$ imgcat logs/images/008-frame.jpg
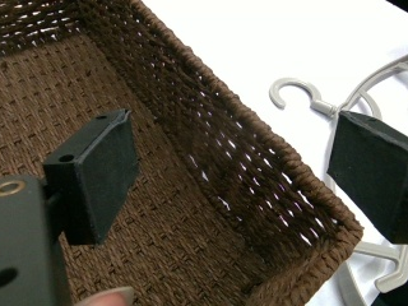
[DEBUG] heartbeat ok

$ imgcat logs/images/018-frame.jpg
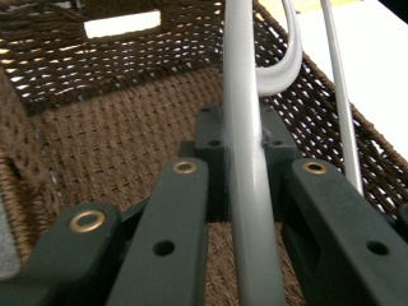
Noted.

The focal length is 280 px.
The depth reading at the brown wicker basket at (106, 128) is 314mm.
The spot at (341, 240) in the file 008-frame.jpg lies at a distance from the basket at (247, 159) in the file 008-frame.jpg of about 75mm.
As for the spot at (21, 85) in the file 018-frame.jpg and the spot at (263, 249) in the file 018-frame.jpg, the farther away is the spot at (21, 85) in the file 018-frame.jpg.
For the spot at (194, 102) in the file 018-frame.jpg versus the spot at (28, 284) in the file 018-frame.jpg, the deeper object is the spot at (194, 102) in the file 018-frame.jpg.
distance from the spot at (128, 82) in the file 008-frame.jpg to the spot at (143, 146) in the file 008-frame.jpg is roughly 87mm
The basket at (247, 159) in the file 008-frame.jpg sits 178mm from the camera.
